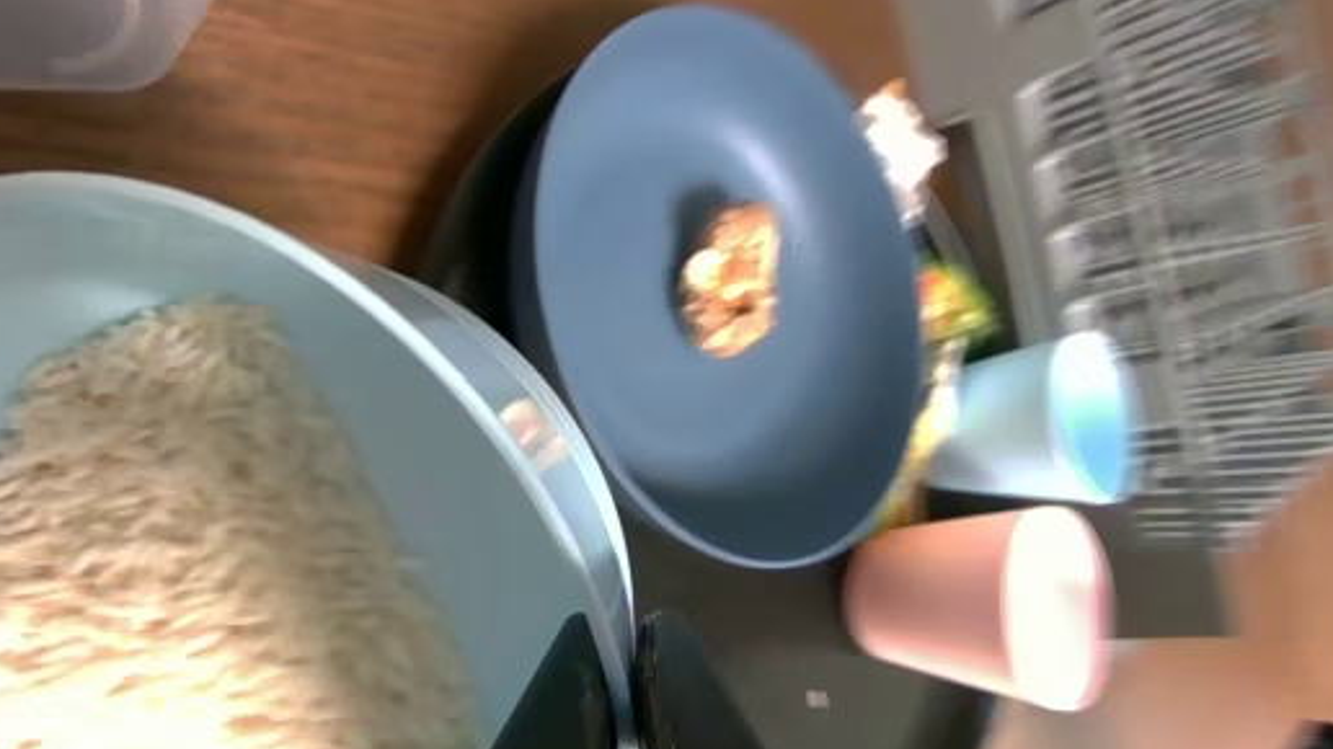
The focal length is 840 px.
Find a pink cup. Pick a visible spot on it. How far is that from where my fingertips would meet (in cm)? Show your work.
Where the fingertips would meet: pixel (618, 654), depth ~ 9.5 cm
Pink cup: pixel (977, 592), depth ~ 31.7 cm
Ahead = object depth - fingertip depth = 31.7 - 9.5 = 22.2 cm
Right of the fingertips ~ 13.4 cm
Down from the fingertips ~ 5.6 cm
Distance = sqrt(ahead**2 + right**2 + down**2) = sqrt(22.2**2 + 13.4**2 + 5.6**2) = 26.5 cm
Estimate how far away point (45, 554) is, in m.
0.11
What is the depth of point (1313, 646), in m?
0.81
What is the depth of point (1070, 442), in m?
0.36
